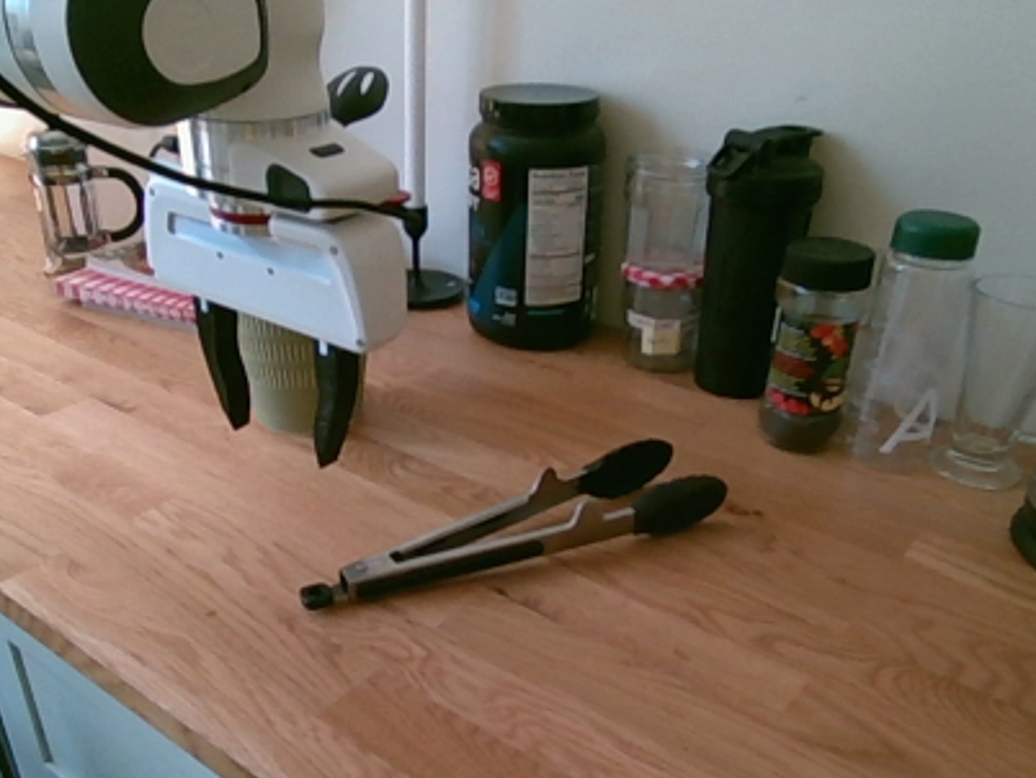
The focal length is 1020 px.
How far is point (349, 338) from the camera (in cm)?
59.5
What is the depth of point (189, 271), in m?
0.660
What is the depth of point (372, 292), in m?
0.575
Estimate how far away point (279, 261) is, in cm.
60.5
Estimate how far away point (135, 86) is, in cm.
47.0
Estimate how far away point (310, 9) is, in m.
0.545
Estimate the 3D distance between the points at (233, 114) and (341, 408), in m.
0.188
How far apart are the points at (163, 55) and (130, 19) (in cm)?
2.1
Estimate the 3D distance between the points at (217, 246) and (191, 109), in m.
0.140
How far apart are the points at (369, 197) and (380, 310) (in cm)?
6.2
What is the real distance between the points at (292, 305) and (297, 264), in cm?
2.6
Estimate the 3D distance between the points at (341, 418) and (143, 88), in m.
0.244
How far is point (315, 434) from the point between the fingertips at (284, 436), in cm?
4.9
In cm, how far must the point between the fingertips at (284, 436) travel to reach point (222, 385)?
5.5
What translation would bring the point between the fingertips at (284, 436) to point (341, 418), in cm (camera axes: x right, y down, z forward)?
4.4, -0.9, -3.9
